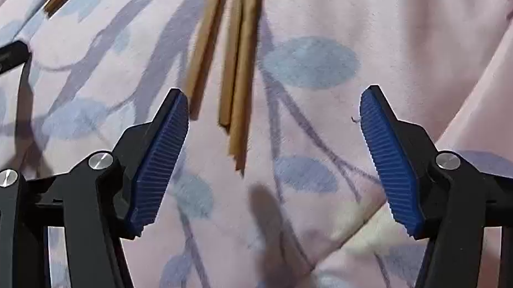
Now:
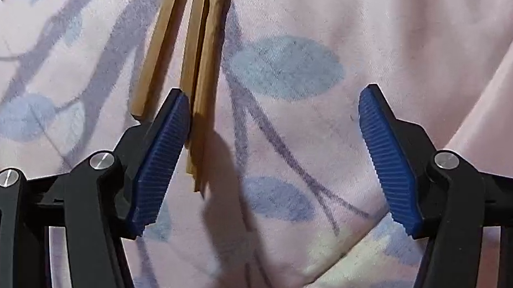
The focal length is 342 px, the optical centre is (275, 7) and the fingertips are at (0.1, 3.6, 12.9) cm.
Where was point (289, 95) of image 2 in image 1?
[314, 85]
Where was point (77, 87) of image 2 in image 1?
[126, 89]
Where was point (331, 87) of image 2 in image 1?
[349, 78]
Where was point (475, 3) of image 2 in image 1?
[471, 2]
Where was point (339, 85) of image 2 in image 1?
[355, 76]
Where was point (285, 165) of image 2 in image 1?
[312, 145]
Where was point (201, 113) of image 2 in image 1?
[240, 105]
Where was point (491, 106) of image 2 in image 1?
[488, 90]
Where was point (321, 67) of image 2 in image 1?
[340, 62]
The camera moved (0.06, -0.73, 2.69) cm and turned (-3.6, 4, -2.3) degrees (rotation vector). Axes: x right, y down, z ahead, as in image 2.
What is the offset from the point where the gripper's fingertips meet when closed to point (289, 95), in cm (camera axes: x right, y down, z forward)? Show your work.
Same point in image 1: (314, 85)
Lens distortion: small
Without the rotation = (314, 85) rotated by (3.6, -4, 2.3) degrees = (287, 63)
Shift in y = 63 - 95 = -32 px
Pixels from centre = 63 - 7 = 56 px
Depth = (focal length * move down - pixels from centre * move ahead) / shift = (342 * (-0.73) - 56 * 2.69) / (-32) = (-249.66 - 150.64) / (-32) = -400.3 / (-32) = 12.5 cm
Right of the camera = (x - centre x) * depth / focal length = (289 - 275) * 12.5 / 342 = 0.5 cm
Down from the camera = (y - centre y) * depth / focal length = (95 - 7) * 12.5 / 342 = 3.2 cm
Offset = (right, down, depth) - fingertips = (0.5, 3.2, 12.5) - (0.1, 3.6, 12.9) = (0.4, -0.4, -0.4) cm
Between the fingers? yes
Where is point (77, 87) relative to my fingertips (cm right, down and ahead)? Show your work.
Same point in image 1: (126, 89)
Lens distortion: too large to triangulate
Depth ≈ 14.3 cm
Right of the camera ≈ -9.7 cm
Down from the camera ≈ 3.9 cm
Offset = (right, down, depth) - fingertips = (-9.7, 3.9, 14.3) - (0.1, 3.6, 12.9) = (-9.8, 0.3, 1.4) cm
Between the fingers? no
